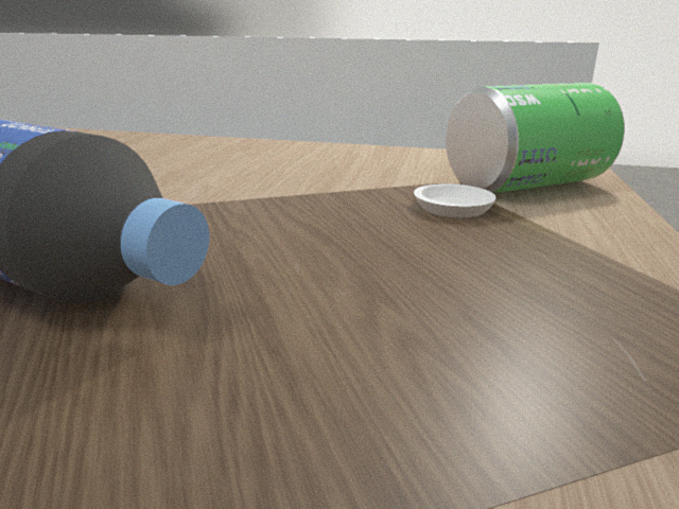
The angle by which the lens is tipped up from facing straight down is 68 deg.
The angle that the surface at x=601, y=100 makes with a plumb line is 49 deg.
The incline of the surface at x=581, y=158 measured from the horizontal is 74 deg.
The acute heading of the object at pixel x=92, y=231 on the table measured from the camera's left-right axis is 31 deg.
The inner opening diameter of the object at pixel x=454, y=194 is 4.4 cm.
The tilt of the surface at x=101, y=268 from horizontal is 64 deg.
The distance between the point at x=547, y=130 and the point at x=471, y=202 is 6.8 cm.
